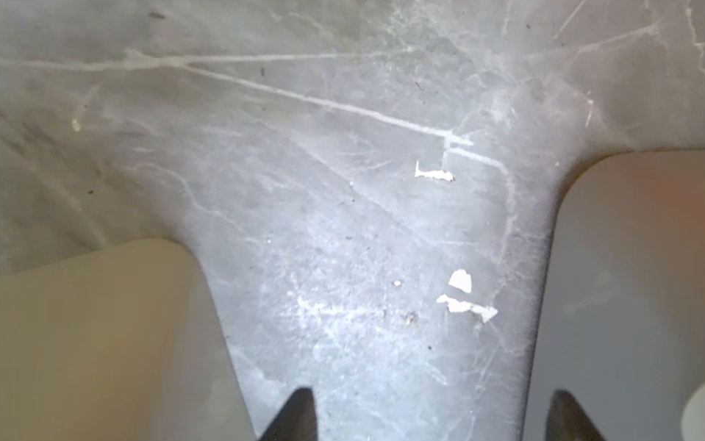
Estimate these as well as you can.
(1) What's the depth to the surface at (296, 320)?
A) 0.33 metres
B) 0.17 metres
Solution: B) 0.17 metres
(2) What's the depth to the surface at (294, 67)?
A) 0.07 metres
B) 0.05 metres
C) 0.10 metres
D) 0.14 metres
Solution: D) 0.14 metres
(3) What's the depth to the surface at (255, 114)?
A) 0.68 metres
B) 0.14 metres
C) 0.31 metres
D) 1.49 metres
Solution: B) 0.14 metres
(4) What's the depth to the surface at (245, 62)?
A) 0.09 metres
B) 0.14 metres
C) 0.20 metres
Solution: B) 0.14 metres
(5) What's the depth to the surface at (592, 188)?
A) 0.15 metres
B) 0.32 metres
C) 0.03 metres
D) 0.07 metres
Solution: A) 0.15 metres
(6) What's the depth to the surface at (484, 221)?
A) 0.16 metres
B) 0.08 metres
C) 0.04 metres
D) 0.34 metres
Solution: A) 0.16 metres
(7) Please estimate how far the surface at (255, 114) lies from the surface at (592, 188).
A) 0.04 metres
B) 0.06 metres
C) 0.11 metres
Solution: C) 0.11 metres
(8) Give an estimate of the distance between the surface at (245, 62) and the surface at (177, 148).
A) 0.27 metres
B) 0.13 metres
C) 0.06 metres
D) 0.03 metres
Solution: D) 0.03 metres
